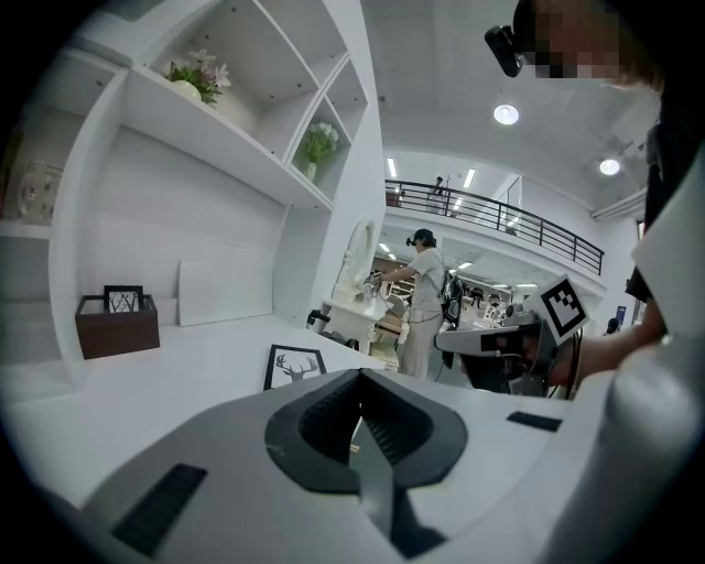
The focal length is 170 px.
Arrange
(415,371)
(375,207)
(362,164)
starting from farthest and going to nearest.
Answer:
(375,207) → (415,371) → (362,164)

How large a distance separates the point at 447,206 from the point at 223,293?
182.03 inches

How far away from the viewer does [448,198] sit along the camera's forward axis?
140.11 inches

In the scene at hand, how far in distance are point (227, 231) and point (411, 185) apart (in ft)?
15.002

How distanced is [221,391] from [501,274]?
5.860m

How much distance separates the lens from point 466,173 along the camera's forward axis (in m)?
3.501

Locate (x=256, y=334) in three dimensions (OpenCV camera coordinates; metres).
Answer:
(-0.338, 0.168, 0.510)

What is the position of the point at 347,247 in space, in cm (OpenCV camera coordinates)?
(-6.3, -33.8, 144.7)

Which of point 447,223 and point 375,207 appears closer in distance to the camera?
point 375,207

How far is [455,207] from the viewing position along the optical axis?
358.5cm

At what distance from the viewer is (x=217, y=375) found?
280 millimetres

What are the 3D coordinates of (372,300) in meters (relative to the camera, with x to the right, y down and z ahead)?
(0.201, 0.164, 1.821)

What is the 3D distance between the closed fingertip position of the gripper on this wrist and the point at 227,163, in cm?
59.9

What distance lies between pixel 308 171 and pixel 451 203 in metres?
4.321

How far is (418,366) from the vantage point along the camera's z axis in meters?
1.468

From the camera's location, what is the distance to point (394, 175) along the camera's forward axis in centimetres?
427.2

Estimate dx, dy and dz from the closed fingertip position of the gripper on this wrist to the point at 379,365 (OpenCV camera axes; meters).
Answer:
(0.078, 0.225, 0.435)

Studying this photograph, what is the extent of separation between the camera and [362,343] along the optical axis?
1.215 m

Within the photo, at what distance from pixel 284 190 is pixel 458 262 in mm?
5067

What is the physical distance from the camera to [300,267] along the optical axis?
68.5 cm

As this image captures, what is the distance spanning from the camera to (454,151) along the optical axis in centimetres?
313.1

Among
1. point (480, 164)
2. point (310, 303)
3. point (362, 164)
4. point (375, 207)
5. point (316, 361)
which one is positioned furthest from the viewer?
point (480, 164)

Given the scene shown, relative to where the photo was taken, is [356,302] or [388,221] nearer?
[356,302]

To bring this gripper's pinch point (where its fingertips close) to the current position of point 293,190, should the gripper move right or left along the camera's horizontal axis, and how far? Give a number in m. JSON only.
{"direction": "left", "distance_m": 0.212}

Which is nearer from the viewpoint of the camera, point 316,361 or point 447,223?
point 316,361

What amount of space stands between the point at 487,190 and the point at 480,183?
0.282m

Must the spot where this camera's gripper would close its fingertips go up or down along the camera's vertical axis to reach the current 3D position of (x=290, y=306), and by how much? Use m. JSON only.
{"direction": "down", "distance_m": 0.041}
